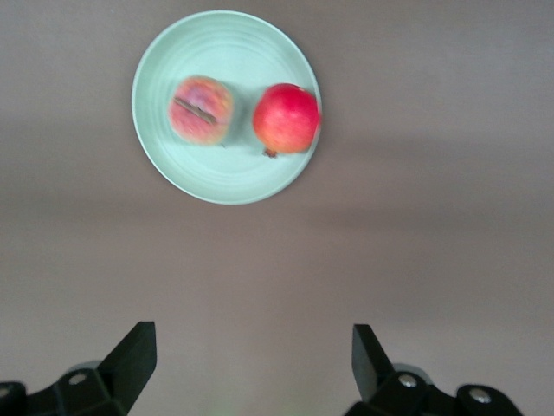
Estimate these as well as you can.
Operator: The pomegranate at (287, 117) — how wide is it in reality in centimetres?
Robot: 7.7 cm wide.
Operator: distance from camera to the pomegranate at (287, 117) in centimetres?
Robot: The pomegranate at (287, 117) sits about 36.4 cm away.
Operator: Please report the distance between the lens and the green plate at (235, 48). Report lengths in centimetres.
Robot: Around 39.6 cm.
